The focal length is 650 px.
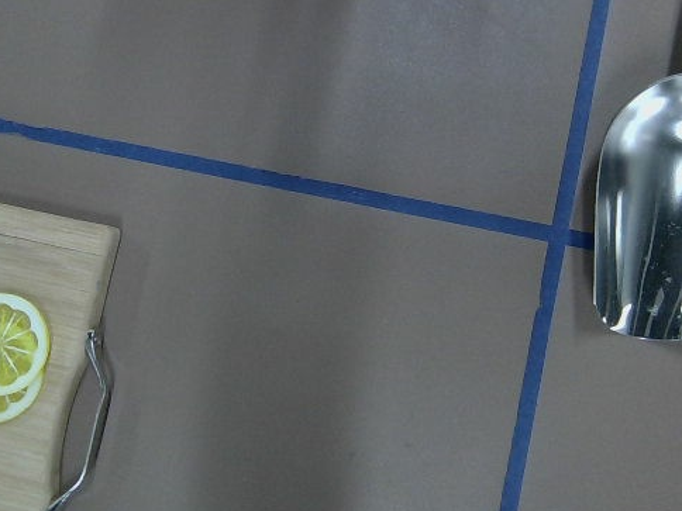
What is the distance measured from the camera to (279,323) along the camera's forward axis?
1.292ft

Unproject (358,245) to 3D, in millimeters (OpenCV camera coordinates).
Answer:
(11, -6, 394)

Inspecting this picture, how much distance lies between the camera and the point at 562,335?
385 millimetres

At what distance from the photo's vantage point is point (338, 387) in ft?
1.279

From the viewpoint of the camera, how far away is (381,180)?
0.396 metres

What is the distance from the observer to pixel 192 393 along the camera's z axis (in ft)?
1.292

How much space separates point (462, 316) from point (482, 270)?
2.9cm

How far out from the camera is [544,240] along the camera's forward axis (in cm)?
38.9

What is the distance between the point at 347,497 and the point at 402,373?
78 mm

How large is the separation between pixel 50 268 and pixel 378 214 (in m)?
0.200

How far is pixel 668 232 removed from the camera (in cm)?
35.6

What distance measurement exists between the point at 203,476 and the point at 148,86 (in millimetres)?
242

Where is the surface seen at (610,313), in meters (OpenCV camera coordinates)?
(0.151, 0.032, 0.371)

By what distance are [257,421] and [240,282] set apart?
8.3cm

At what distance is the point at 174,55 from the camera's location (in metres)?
0.407

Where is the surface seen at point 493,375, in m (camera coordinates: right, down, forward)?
(0.089, 0.069, 0.386)

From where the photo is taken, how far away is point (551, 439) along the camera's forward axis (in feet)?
1.254

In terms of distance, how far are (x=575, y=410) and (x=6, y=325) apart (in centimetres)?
33.4
